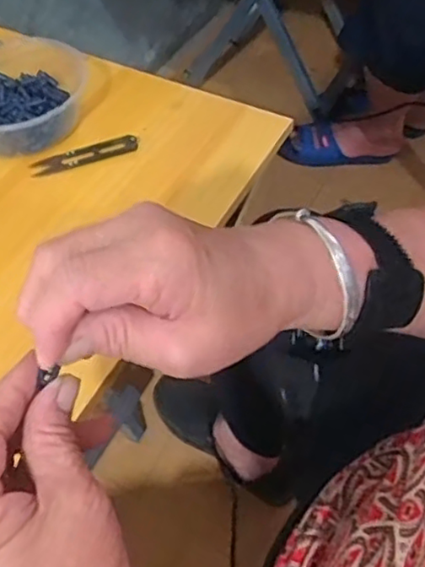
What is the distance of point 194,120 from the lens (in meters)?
0.582

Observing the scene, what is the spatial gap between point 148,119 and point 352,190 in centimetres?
65.1

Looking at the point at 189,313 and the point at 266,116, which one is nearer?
the point at 189,313

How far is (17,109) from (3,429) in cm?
40.7

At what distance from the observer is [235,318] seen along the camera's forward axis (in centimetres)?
24.6

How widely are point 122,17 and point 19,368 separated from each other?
106.6 centimetres

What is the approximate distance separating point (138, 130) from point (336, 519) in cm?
37.4

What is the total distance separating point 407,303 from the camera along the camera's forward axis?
303mm

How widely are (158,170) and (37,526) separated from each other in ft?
1.247

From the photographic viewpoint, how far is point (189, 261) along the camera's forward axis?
231mm

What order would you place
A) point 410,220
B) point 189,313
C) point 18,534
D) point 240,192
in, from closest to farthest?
point 18,534 < point 189,313 < point 410,220 < point 240,192

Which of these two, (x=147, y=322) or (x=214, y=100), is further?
(x=214, y=100)

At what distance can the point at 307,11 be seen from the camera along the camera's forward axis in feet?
4.405

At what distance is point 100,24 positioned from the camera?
1.102m

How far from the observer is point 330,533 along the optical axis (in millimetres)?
339

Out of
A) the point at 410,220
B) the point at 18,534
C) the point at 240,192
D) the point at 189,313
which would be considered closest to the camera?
the point at 18,534

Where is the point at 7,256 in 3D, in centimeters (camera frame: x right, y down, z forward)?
(-16.5, -2.2, 49.4)

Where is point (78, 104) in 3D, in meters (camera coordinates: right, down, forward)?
(-0.132, -0.175, 0.584)

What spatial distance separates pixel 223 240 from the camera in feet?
0.841

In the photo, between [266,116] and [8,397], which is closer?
[8,397]

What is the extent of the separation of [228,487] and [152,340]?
2.088ft

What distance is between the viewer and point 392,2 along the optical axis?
821 mm

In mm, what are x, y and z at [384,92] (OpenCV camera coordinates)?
(267, -297, 946)
